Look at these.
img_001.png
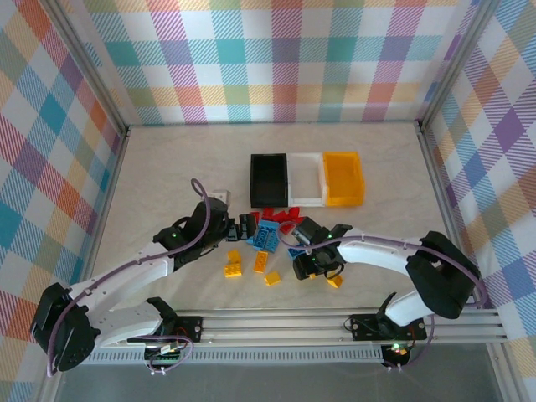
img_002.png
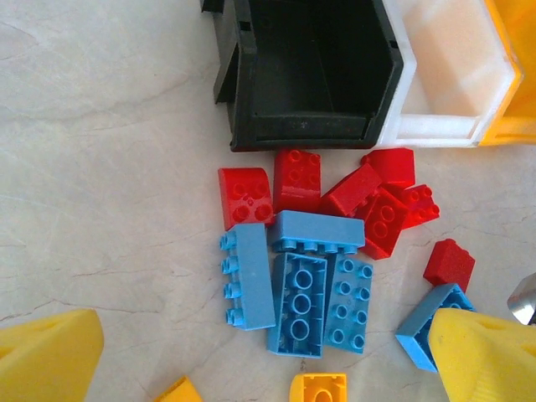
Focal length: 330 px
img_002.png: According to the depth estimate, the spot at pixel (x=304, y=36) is 31.3 cm from the camera.
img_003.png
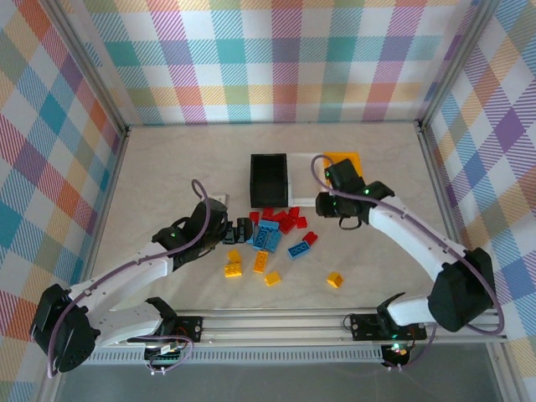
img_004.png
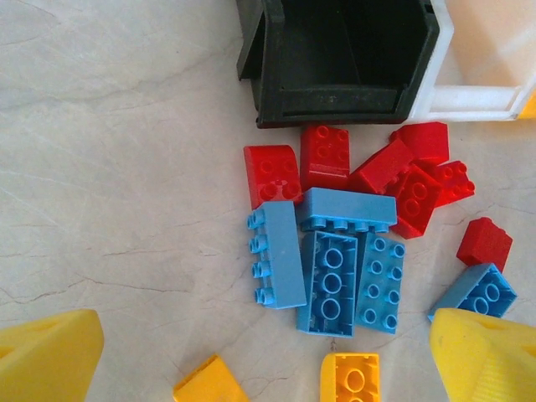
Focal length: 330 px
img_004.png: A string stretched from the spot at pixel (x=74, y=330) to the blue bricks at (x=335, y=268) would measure 17.0 cm.
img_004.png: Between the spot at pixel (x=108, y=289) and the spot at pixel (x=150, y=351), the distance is 4.4 cm.
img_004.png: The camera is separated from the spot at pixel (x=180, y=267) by 20.8 cm.
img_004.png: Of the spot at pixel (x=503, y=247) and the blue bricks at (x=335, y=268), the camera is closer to the blue bricks at (x=335, y=268).
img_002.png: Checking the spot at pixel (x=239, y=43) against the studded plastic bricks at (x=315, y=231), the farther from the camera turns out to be the studded plastic bricks at (x=315, y=231).
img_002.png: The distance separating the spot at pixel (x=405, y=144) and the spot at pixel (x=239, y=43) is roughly 16.5 cm.
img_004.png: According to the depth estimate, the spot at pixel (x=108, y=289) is 19.4 cm from the camera.
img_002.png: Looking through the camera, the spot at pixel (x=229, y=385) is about 20.7 cm away.
